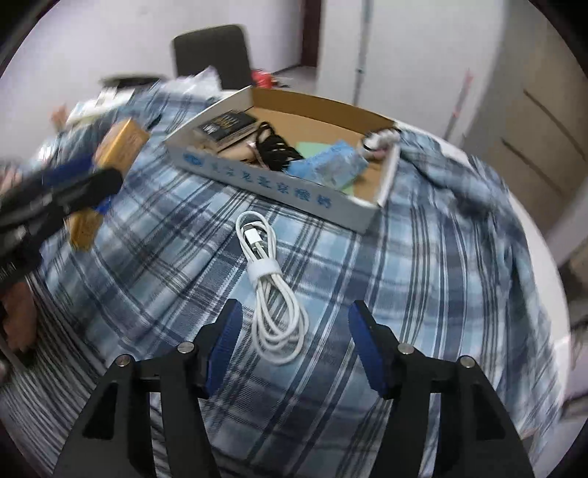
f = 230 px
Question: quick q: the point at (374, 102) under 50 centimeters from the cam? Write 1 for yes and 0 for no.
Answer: 0

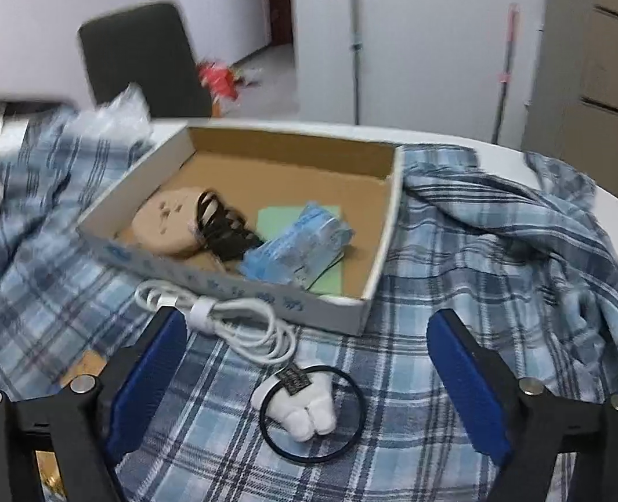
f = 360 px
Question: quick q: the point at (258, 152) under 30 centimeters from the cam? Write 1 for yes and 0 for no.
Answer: 0

